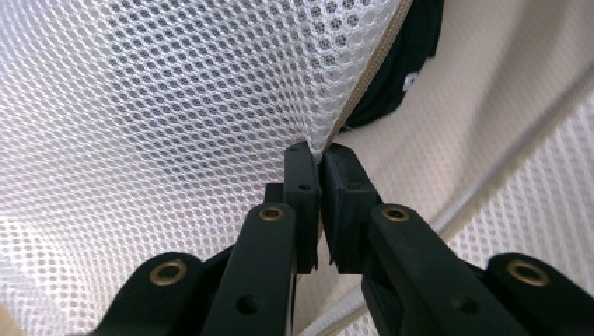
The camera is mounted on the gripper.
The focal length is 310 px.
Input: Camera distance of the spot at (30, 188) in mm? Reply in plain English.
Output: I'd say 129 mm.
Input: I'm trying to tell which is farther from the camera, the spot at (286, 25) or the spot at (41, 142). Reply in plain English.
Output: My answer is the spot at (41, 142).
Input: Say the depth of the spot at (153, 28). Use mm. Reply in plain English.
Output: 104 mm.
Input: Give me the range from the camera to the spot at (192, 276). Use mm. Reply in plain English.
Output: 57 mm, roughly.
Input: How distant is the spot at (41, 142) from the spot at (192, 276) in mm? Reply in plain English.
Output: Approximately 110 mm.
Input: What's the camera depth reading for the spot at (79, 86) in mm? Reply in plain English.
Output: 114 mm or so.
Input: What depth does the camera see the spot at (88, 231) at in mm? Reply in plain English.
Output: Looks like 134 mm.
